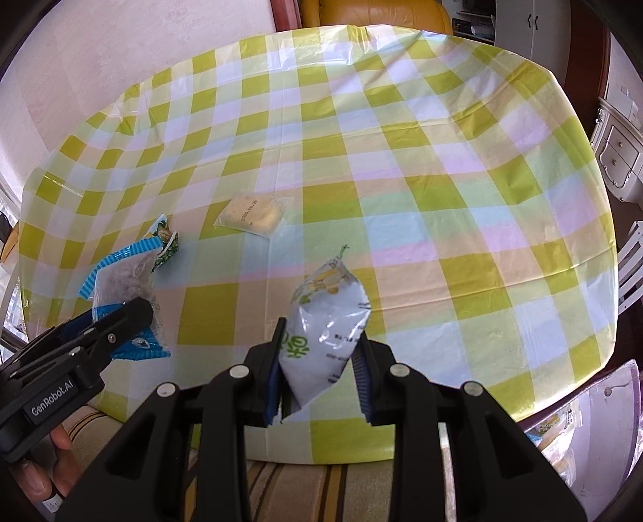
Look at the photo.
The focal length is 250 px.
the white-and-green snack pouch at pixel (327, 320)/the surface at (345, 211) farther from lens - The surface at (345, 211).
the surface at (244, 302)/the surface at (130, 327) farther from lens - The surface at (244, 302).
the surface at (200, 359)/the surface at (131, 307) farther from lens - The surface at (200, 359).
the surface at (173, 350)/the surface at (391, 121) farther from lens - The surface at (391, 121).
